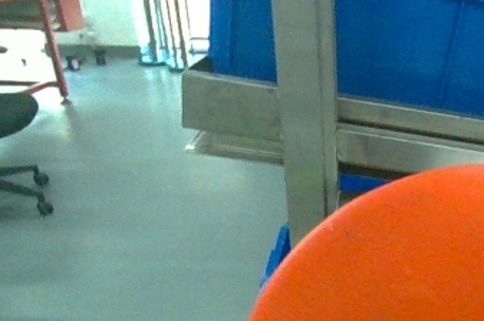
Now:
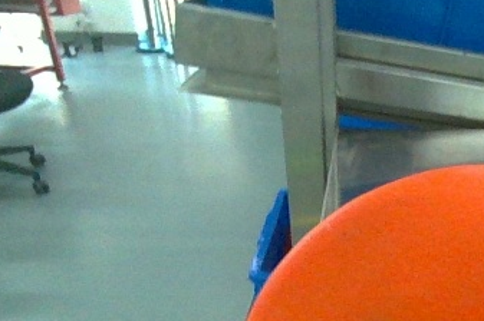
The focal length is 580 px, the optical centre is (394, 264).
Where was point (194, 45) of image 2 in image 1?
[201, 110]
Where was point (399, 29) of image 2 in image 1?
[399, 89]
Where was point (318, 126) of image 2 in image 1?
[319, 189]
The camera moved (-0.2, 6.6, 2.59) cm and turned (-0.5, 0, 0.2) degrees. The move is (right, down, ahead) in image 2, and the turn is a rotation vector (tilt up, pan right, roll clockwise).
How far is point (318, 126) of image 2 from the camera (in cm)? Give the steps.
Same point in image 1: (319, 189)
Lens distortion: small
Corrected for the turn = (319, 189) rotated by (0.5, 0, -0.2) degrees = (319, 184)
Shift in y = 184 - 126 = 58 px
Pixels from centre = 184 - 264 = -80 px
Depth = (focal length * move down - pixels from centre * move ahead) / shift = (580 * 6.6 - (-80) * 2.59) / 58 = (3828 - (-207.2)) / 58 = 4035.2 / 58 = 69.6 cm
